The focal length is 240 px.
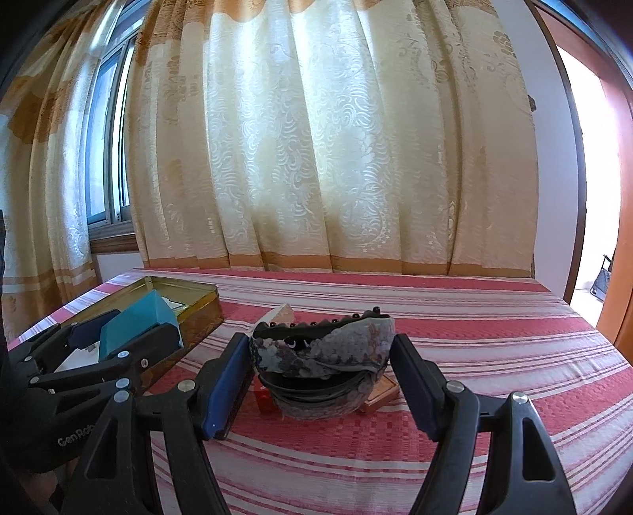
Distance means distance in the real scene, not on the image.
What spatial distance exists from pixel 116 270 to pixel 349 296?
0.91 meters

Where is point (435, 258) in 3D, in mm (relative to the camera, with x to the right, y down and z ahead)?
(248, -32, 478)

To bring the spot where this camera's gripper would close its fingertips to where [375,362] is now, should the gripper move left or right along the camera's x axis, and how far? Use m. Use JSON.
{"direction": "right", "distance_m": 0.022}

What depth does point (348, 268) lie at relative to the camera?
1.730ft

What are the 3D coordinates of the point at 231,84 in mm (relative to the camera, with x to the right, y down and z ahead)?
(-202, -433, 406)

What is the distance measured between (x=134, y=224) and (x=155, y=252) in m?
0.12

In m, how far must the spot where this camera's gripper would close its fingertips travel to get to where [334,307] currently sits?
0.26

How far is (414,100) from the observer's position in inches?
14.29

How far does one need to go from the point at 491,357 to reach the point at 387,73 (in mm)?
532

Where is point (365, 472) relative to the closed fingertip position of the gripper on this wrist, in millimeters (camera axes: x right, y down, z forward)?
(32, 107, 1)

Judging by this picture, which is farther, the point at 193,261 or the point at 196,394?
the point at 193,261

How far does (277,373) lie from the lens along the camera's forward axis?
0.319ft

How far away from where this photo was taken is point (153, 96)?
0.40 metres

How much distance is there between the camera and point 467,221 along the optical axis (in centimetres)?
42.4

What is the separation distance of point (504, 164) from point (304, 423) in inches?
22.10

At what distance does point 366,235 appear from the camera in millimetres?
487

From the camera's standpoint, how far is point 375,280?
473mm

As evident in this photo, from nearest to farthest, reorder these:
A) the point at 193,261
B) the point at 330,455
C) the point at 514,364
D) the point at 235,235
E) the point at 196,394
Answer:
the point at 196,394 → the point at 330,455 → the point at 514,364 → the point at 235,235 → the point at 193,261

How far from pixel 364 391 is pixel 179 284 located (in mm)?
375

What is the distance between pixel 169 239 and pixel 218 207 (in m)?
0.20

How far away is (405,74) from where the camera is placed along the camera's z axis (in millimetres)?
345

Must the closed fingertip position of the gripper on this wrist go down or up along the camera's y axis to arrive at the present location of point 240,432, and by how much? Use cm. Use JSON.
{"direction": "down", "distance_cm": 9.7}

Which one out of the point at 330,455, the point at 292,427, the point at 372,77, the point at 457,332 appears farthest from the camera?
the point at 372,77

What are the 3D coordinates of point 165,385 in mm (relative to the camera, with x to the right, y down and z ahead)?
(-168, 122, 206)

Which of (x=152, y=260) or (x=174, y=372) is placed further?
(x=152, y=260)

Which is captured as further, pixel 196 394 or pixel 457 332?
pixel 457 332

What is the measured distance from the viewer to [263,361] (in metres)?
0.10
